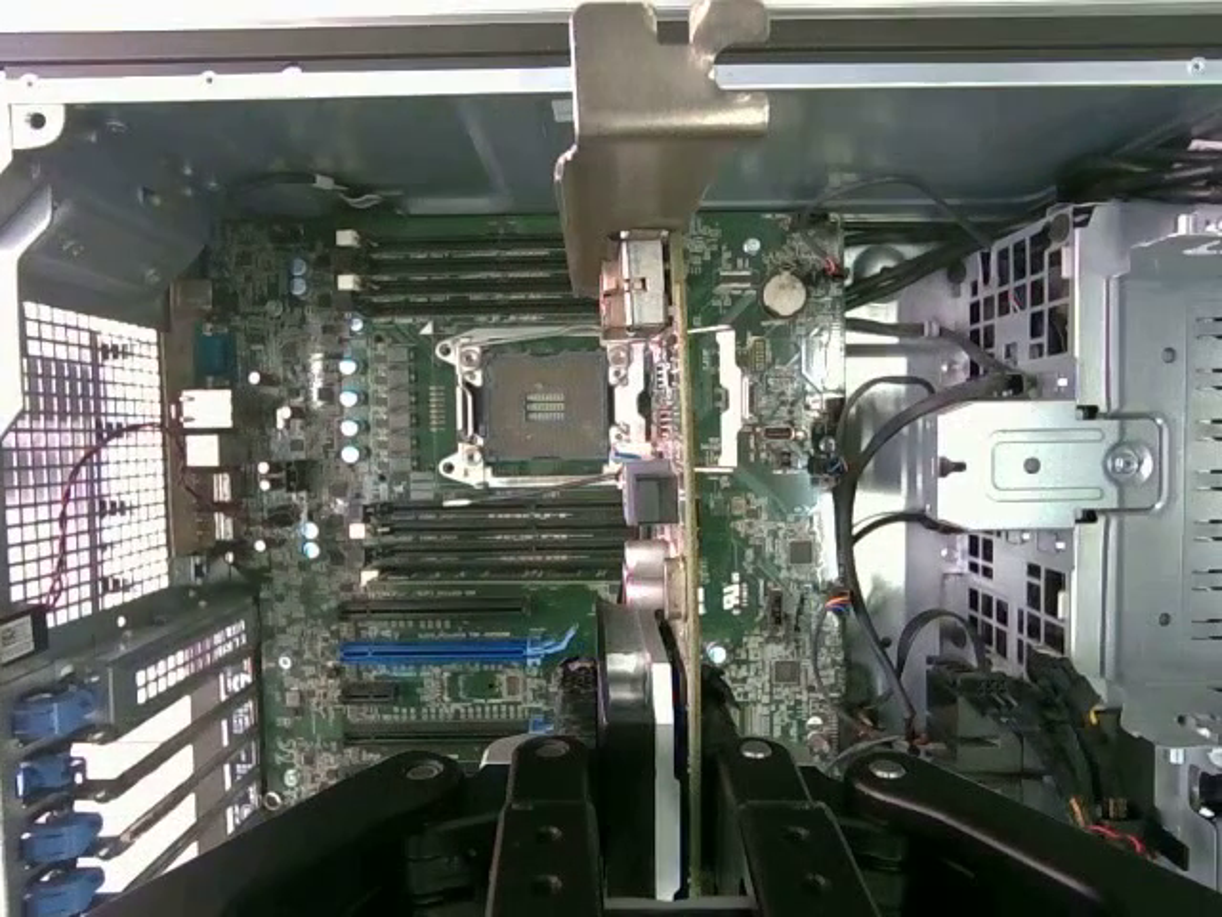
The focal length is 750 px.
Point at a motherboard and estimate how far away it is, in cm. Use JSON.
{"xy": [443, 421], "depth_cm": 35.8}
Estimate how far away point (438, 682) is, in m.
0.365
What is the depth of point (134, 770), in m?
0.269
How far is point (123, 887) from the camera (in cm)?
26.4
